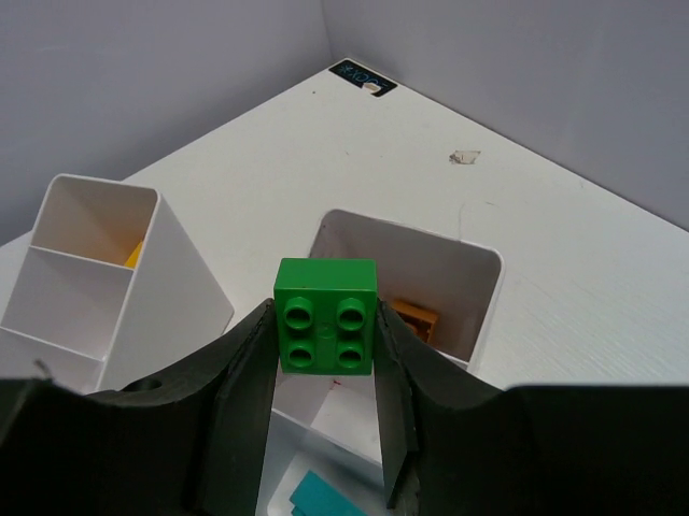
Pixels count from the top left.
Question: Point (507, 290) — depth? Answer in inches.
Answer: The camera is 12.9 inches from point (507, 290).

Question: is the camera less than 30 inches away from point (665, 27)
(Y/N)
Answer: Y

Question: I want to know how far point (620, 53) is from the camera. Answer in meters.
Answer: Looks like 0.303 meters.

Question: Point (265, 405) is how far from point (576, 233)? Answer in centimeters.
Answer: About 32.1 centimeters, straight-line.

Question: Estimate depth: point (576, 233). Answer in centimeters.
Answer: Close to 34.8 centimeters.

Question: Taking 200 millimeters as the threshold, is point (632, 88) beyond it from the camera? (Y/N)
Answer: Y

